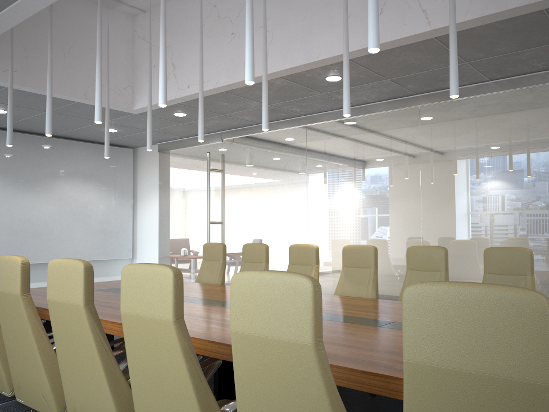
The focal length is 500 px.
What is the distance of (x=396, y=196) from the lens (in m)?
7.30

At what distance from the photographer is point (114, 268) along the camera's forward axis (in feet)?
36.5

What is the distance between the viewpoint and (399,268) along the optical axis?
23.7ft

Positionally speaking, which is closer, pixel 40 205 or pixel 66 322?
pixel 66 322

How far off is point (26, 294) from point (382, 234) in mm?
5206

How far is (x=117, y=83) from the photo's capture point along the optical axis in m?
7.70

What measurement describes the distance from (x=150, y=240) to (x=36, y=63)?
5124 mm

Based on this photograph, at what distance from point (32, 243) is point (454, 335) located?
9593 millimetres

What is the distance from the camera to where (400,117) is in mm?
7305

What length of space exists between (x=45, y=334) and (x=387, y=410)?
2856 mm

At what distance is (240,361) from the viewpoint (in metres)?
2.10

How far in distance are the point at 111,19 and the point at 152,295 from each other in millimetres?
6451

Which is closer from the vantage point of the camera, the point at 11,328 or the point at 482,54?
the point at 11,328

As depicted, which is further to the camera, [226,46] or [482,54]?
[226,46]

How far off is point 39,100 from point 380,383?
6.81 metres

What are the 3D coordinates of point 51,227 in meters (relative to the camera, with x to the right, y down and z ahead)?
(-4.40, 0.42, 9.87)

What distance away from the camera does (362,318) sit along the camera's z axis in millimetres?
3803

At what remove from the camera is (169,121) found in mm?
8750

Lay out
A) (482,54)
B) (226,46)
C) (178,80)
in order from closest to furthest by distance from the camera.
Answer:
1. (482,54)
2. (226,46)
3. (178,80)

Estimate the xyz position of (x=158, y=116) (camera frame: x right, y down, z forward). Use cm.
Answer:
(-194, -151, 837)

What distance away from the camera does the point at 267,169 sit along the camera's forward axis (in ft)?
29.3

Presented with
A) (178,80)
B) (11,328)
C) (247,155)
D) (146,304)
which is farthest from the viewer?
(247,155)

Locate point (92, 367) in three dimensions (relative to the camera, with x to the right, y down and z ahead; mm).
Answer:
(-1069, 950, 2941)
